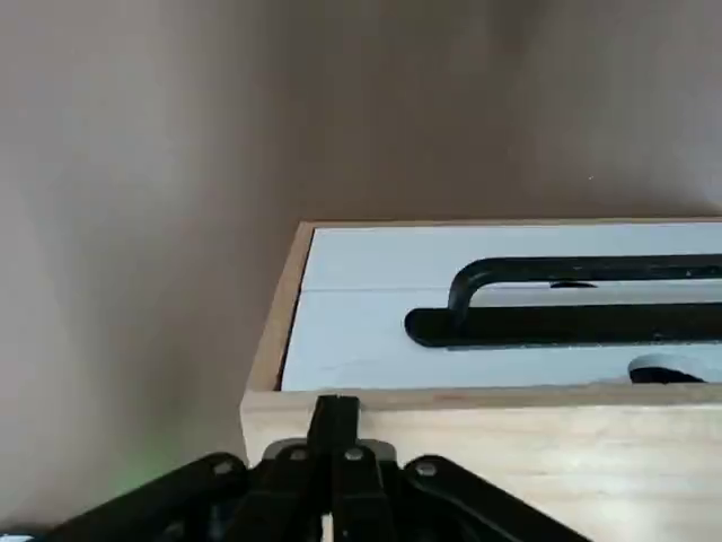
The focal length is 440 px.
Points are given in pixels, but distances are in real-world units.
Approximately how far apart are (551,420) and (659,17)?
0.280 metres

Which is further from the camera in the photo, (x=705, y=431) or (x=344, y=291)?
(x=344, y=291)

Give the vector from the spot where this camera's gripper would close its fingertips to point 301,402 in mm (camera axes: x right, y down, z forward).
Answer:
(-15, -4, 8)

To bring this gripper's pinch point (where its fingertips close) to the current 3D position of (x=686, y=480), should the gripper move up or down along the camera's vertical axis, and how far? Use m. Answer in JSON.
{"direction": "down", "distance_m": 0.031}

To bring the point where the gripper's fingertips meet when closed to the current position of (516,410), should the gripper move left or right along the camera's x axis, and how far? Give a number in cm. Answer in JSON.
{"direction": "right", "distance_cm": 6.4}

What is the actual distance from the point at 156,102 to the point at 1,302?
23.0 centimetres

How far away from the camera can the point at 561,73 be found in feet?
0.972

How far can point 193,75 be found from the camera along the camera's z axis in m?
0.295

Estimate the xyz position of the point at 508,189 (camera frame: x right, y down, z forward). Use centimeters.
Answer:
(11.0, -6.7, 33.1)

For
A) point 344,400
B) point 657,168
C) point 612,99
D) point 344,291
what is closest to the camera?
point 344,400

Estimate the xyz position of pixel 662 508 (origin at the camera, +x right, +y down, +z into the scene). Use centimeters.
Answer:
(12.5, 9.6, 18.0)

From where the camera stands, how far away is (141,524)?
85mm

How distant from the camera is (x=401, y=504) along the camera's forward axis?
3.24 inches

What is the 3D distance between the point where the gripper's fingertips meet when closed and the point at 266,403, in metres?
0.029

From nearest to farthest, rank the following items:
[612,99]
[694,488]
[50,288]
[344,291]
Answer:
1. [694,488]
2. [344,291]
3. [612,99]
4. [50,288]

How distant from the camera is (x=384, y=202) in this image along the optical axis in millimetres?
336

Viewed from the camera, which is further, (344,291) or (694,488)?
(344,291)

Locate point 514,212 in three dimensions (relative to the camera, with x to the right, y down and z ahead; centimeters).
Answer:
(11.8, -5.0, 34.0)

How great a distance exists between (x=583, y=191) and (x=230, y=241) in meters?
0.277

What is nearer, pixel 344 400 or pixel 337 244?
pixel 344 400

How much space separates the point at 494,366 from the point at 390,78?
21.0 cm

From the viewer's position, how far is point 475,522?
0.285 feet

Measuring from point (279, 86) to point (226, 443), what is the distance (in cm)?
34.5

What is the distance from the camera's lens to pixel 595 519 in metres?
0.183

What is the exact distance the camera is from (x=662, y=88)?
30.0 centimetres

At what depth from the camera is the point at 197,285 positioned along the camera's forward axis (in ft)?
1.201

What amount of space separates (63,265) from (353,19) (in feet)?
0.975
